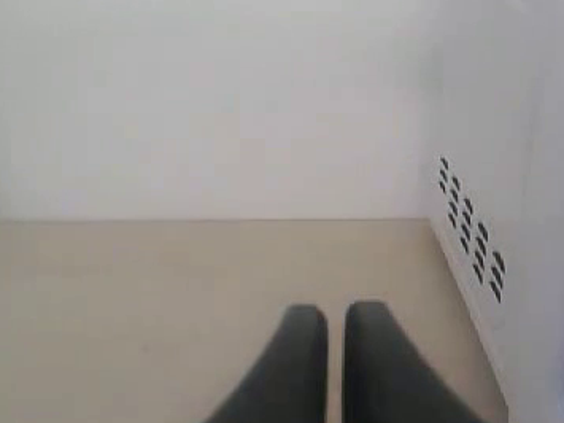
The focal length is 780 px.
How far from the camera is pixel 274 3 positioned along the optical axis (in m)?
0.587

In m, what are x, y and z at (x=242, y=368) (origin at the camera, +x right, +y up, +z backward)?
(-0.024, -0.098, -0.497)

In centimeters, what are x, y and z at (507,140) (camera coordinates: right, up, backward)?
(13.4, 4.2, -45.4)

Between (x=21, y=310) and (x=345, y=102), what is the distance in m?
0.285

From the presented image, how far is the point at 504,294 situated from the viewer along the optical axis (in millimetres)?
468

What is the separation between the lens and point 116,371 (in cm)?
49.8

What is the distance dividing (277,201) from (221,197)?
0.047 metres

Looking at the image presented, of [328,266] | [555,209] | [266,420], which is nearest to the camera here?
[266,420]

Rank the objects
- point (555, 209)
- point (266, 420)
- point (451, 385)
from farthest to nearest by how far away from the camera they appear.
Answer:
1. point (451, 385)
2. point (555, 209)
3. point (266, 420)

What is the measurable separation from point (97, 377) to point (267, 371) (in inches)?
16.53

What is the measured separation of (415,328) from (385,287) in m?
0.059

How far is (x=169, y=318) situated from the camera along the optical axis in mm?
550

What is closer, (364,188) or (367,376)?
(367,376)

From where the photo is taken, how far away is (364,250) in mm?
642

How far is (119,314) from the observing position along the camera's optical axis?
55.7 centimetres

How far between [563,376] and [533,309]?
4.7cm

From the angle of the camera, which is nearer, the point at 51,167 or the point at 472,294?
the point at 472,294

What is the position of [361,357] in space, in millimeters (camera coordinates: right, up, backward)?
(10, -18, -98)

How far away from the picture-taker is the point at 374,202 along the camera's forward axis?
0.667 meters

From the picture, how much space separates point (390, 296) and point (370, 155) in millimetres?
131

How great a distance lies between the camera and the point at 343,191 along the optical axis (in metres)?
0.662

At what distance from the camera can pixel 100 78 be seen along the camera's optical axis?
61.5 centimetres
